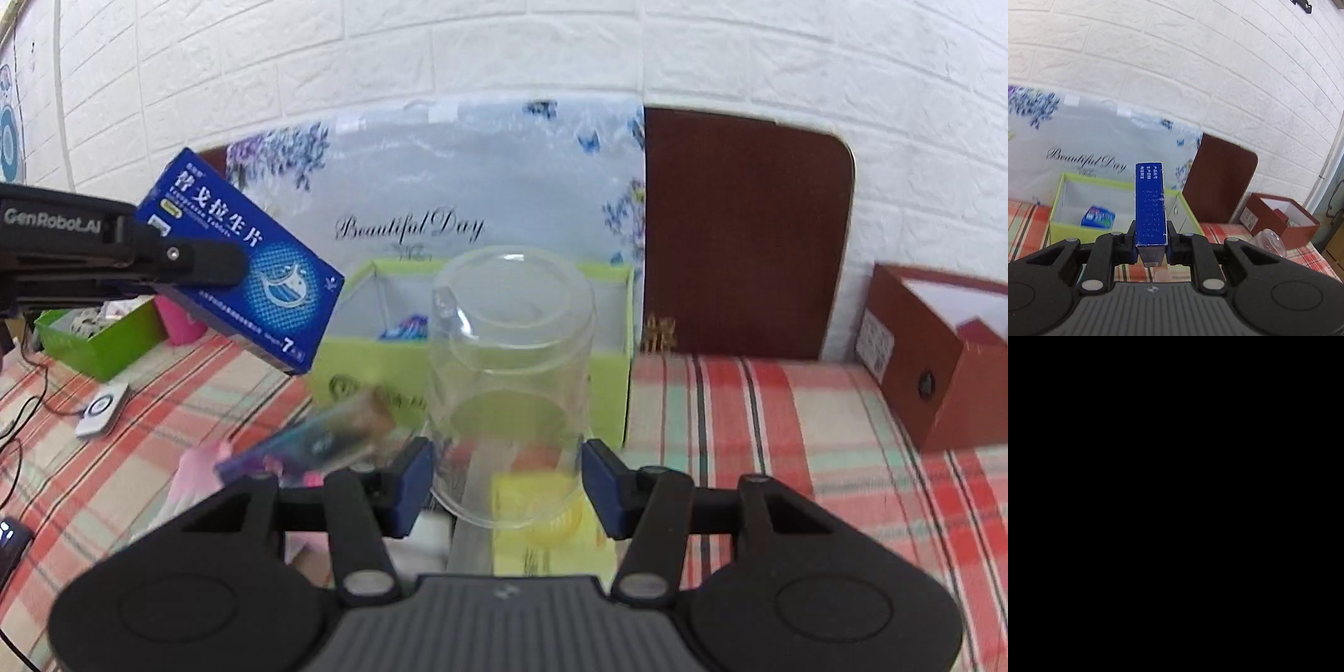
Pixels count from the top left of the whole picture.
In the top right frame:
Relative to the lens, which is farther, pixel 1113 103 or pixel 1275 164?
pixel 1275 164

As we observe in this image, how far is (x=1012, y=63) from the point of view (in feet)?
0.899

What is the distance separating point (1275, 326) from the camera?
0.123 feet

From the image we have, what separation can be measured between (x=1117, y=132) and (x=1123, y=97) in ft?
0.247

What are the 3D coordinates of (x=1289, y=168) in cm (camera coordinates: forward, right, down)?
(68.1, 42.7, -0.3)

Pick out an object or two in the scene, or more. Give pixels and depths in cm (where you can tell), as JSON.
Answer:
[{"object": "blue box", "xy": [1150, 206], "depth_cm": 11.3}, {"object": "green bin", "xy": [1078, 228], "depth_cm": 27.8}, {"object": "white brick wall", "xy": [1155, 43], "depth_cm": 36.7}, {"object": "flowered bag", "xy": [1089, 143], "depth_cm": 38.7}, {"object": "small blue pack", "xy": [1098, 216], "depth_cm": 36.4}, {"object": "red box", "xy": [1290, 223]}]

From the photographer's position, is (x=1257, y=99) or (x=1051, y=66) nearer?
(x=1051, y=66)

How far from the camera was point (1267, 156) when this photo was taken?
61.0cm

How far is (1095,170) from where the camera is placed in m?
0.415

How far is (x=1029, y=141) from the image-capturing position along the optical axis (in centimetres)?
33.4

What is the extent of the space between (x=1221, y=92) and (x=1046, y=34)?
0.409 metres

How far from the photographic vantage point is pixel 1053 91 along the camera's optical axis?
1.087 feet

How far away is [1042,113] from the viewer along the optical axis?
32.5 centimetres

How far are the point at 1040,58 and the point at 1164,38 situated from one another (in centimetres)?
25.8

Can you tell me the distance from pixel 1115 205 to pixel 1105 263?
0.412 metres

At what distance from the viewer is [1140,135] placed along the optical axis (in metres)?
0.419

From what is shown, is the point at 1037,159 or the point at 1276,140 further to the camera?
the point at 1276,140

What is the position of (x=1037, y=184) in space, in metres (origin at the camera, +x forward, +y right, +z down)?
(0.379, -0.306, 0.034)
